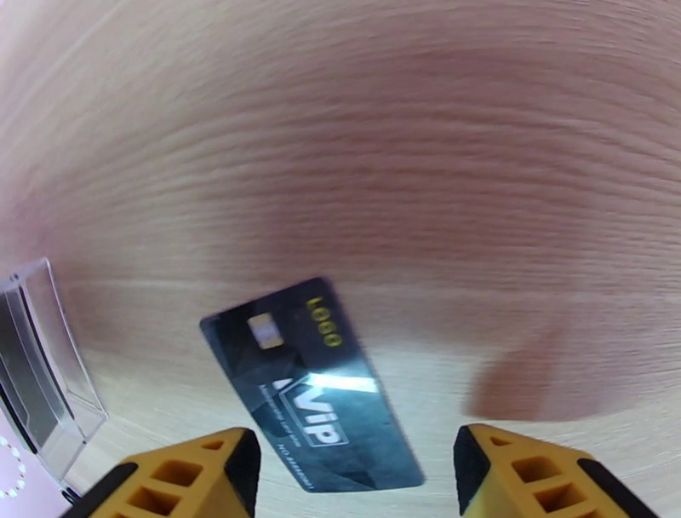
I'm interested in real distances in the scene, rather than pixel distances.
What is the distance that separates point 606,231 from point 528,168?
2.6 cm

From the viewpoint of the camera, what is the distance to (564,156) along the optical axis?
70 millimetres

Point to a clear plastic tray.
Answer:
[42, 366]

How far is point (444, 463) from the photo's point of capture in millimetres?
105

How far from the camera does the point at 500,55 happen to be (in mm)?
66

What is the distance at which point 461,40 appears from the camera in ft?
0.222

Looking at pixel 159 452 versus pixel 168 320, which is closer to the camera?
pixel 159 452

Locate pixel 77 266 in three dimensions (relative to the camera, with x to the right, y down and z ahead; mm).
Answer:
(-133, 0, 132)

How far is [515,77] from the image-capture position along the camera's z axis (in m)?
0.067

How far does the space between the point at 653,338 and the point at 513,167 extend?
67 millimetres

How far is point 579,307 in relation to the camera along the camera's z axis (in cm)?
7.9

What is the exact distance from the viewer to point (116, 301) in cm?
12.7

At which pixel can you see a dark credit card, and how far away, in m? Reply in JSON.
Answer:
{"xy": [310, 382], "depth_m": 0.108}

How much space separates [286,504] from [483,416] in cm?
10.7

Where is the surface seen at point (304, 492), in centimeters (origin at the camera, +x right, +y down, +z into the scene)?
(-2.1, 9.6, 13.0)

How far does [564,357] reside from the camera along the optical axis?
0.083 metres

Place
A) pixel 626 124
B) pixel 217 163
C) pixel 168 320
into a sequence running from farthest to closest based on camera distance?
pixel 168 320 > pixel 217 163 > pixel 626 124

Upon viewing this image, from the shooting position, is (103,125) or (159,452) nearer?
(159,452)

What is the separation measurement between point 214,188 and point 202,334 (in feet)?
0.168
